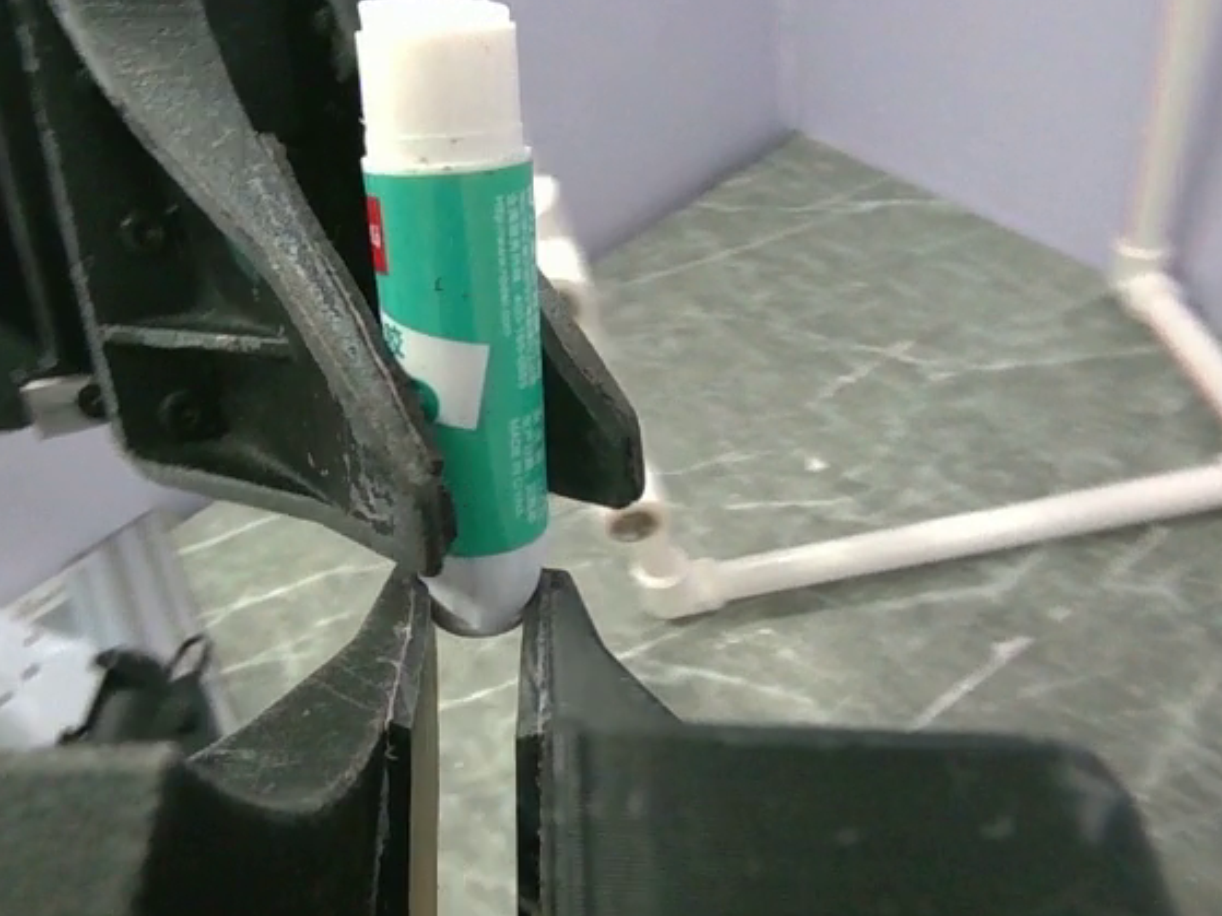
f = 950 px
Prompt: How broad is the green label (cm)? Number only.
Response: 1.6

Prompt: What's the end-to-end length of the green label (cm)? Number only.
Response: 4.5

